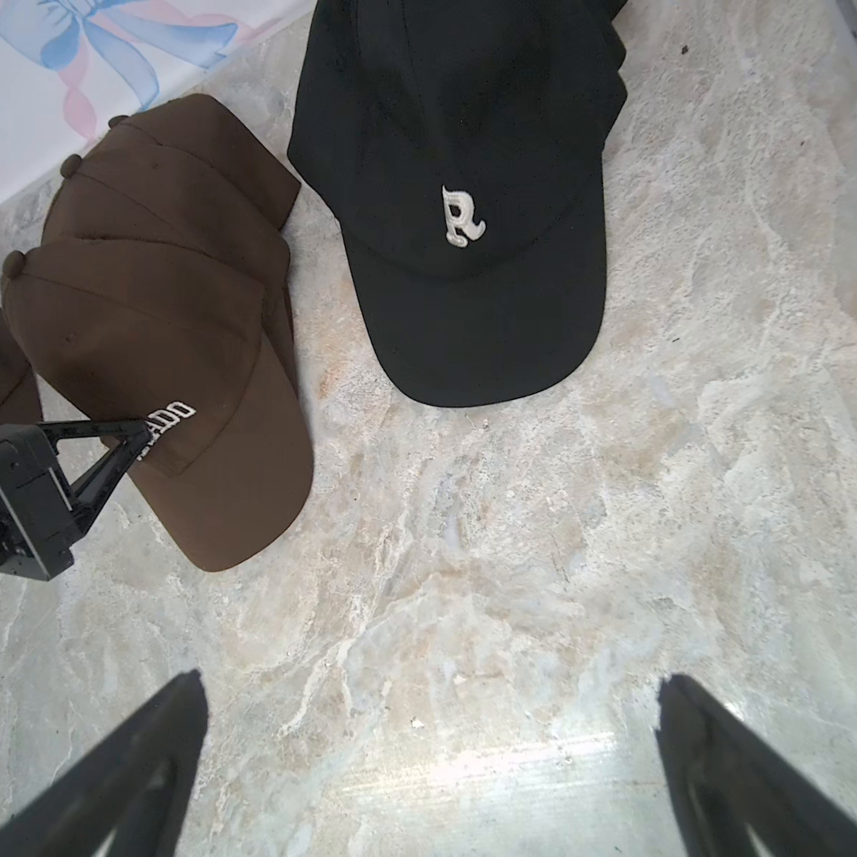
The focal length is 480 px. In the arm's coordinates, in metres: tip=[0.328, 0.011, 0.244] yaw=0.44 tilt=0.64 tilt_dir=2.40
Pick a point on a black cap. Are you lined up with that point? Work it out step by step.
Black cap: pixel (458, 105)
Where the gripper would land if it went straight down: (537, 554)
Gap right in the picture ≈ -0.024 m
Gap up in the picture ≈ 0.216 m
Picture right, in the arm's axes = (cos(yaw), sin(yaw)) = (cos(0.44), sin(0.44)) = (0.905, 0.426)
Picture up, in the arm's axes = (-sin(yaw), cos(yaw)) = (-0.426, 0.905)
Move = gap right · picture right + gap up · picture up = -0.024 · (0.905, 0.426) + 0.216 · (-0.426, 0.905) = (-0.114, 0.185) m
Target = tip + move = (0.328, 0.011) + (-0.114, 0.185) = (0.214, 0.196) m
Length of the move = √((-0.114)² + 0.185²) = 0.217 m
Lined up (within 0.02 m)? 0.217 ≥ 0.02, so no
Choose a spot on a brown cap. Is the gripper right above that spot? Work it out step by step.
Brown cap: pixel (133, 319)
Where the gripper would land if it went straight down: (537, 554)
Gap right in the picture ≈ -0.222 m
Gap up in the picture ≈ 0.131 m
Picture right, in the arm's axes = (cos(yaw), sin(yaw)) = (cos(0.44), sin(0.44)) = (0.905, 0.426)
Picture up, in the arm's axes = (-sin(yaw), cos(yaw)) = (-0.426, 0.905)
Move = gap right · picture right + gap up · picture up = -0.222 · (0.905, 0.426) + 0.131 · (-0.426, 0.905) = (-0.257, 0.024) m
Target = tip + move = (0.328, 0.011) + (-0.257, 0.024) = (0.071, 0.035) m
Length of the move = √((-0.257)² + 0.024²) = 0.258 m
Lined up (within 0.02 m)? 0.258 ≥ 0.02, so no
